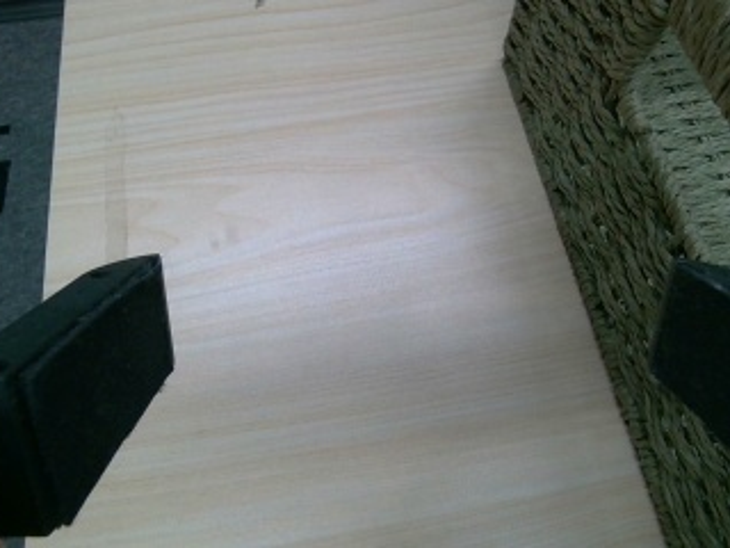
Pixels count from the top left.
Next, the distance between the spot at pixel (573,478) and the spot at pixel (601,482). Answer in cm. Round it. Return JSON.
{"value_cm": 1}

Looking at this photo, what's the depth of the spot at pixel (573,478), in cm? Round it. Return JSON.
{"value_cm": 17}

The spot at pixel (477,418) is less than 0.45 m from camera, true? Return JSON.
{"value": true}

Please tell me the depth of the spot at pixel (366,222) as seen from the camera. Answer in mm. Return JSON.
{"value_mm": 211}

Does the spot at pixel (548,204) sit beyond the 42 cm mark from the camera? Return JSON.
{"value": false}

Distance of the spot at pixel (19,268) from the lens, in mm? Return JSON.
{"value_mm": 755}

